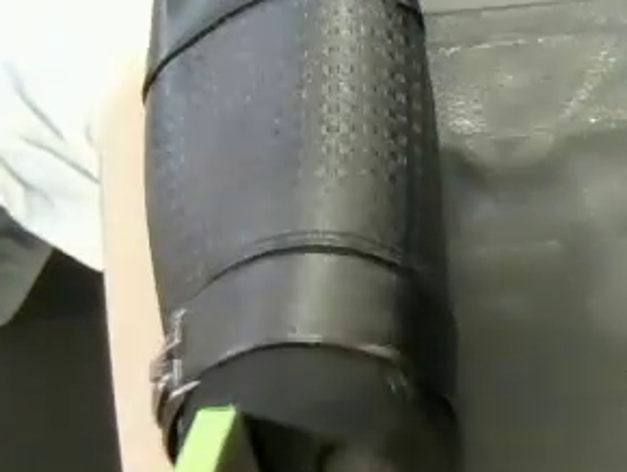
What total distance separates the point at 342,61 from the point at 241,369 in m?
0.08

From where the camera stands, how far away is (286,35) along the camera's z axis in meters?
0.20

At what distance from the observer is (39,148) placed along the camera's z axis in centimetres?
78.4

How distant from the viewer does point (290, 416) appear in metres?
0.16

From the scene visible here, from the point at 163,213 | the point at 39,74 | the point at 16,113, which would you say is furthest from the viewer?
the point at 16,113

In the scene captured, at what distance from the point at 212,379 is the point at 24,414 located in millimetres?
860

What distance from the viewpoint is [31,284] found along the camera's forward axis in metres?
0.95

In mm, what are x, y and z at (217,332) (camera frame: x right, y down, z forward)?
(-22, 22, 179)

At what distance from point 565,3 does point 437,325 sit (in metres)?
0.11

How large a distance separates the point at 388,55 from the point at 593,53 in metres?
0.07

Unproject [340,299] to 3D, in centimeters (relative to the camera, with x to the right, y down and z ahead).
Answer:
(0.6, 1.4, 16.9)

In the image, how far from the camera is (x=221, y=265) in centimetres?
18.7

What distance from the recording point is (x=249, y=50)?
0.655 ft

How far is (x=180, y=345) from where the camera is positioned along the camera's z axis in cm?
19.0

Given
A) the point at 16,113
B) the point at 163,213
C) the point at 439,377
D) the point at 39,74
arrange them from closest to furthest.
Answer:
the point at 439,377, the point at 163,213, the point at 39,74, the point at 16,113

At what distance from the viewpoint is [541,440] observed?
241mm

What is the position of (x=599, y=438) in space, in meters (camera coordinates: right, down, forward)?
(0.091, 0.067, 0.237)

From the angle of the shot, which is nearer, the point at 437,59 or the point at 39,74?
the point at 437,59

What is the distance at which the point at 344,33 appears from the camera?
0.19m

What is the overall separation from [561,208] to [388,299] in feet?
0.27

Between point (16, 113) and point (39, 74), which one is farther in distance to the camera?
point (16, 113)

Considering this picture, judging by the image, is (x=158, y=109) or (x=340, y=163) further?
(x=158, y=109)
